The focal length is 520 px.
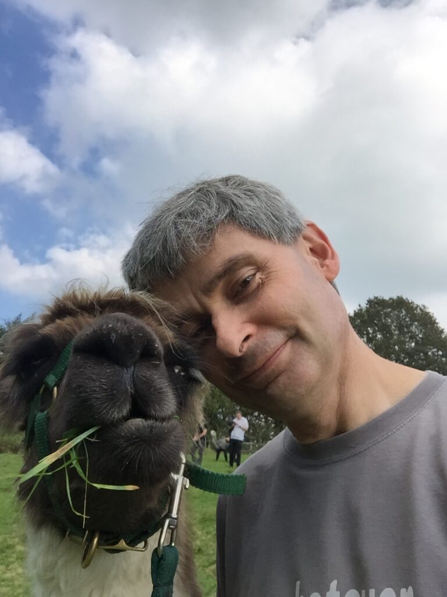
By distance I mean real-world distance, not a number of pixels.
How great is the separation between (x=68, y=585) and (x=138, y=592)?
0.29 meters

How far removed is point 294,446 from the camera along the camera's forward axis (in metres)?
2.22

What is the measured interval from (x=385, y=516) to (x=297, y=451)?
1.66ft

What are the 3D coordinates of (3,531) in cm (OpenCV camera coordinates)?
(-250, 264, 595)

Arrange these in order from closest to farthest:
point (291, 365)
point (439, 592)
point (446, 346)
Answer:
point (439, 592) → point (291, 365) → point (446, 346)

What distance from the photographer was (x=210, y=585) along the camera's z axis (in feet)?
14.7

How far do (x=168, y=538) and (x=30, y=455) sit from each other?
731mm

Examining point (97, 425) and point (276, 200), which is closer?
point (97, 425)

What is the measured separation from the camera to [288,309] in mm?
2029

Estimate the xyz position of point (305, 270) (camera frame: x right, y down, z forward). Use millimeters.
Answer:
(345, -116, 2197)

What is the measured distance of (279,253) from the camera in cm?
218

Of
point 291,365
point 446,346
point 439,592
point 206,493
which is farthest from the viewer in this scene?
point 446,346

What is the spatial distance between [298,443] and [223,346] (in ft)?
1.80

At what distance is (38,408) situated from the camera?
2.19 metres

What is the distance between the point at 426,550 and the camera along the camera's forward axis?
1582 mm

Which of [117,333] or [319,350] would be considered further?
[319,350]

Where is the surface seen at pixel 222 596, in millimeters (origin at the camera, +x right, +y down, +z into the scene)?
(-4, 1317, 2320)

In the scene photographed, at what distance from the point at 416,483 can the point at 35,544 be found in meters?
1.64

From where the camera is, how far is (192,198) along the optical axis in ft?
7.63

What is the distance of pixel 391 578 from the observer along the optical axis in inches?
63.8

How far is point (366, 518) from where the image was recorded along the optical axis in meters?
1.77

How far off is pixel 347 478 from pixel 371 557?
27cm

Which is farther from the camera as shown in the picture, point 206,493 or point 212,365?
point 206,493
